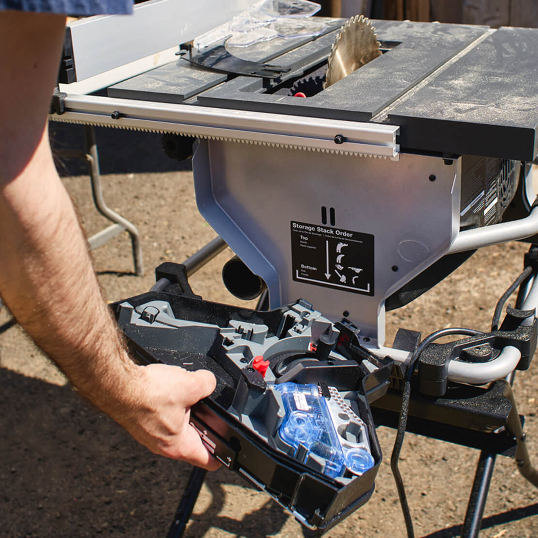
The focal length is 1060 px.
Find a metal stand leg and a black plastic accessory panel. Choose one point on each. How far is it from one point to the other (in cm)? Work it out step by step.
Metal stand leg: at (106, 209), depth ≈ 332.8 cm
Black plastic accessory panel: at (252, 388), depth ≈ 153.4 cm
Gap in the image plane ≈ 61.3 cm
Depth gap = 332.8 − 153.4 = 179.4 cm
Total distance = √(gap in the image plane² + depth gap²) = √(61.3² + 179.4²) = 189.6 cm
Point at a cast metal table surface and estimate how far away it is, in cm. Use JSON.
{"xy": [380, 93], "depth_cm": 165.6}
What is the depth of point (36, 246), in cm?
128.0
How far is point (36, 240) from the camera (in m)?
1.278
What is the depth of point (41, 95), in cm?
122.9
